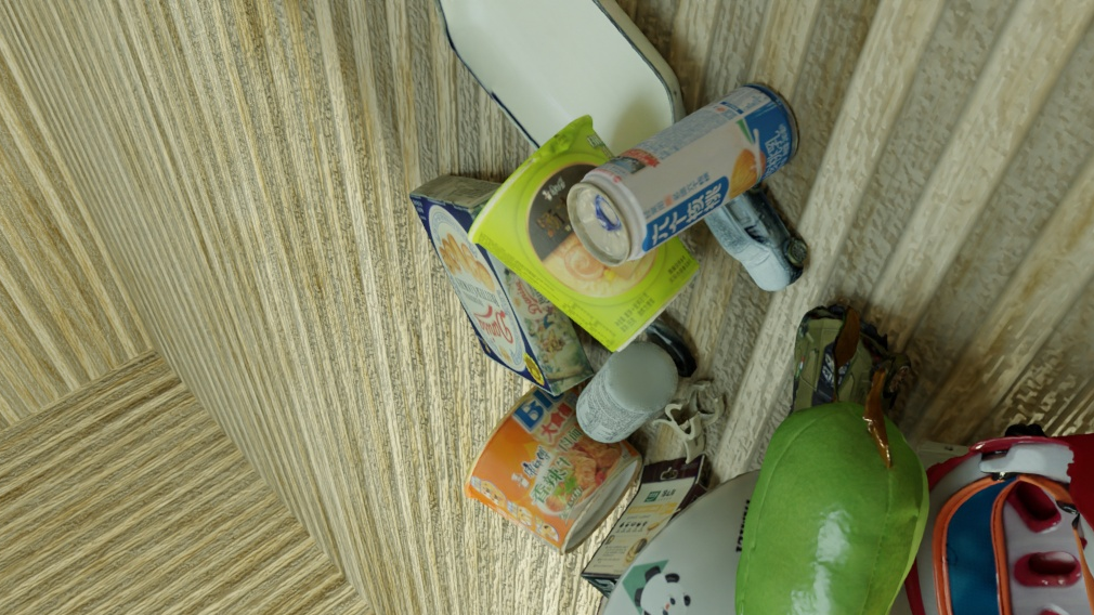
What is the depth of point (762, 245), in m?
0.606
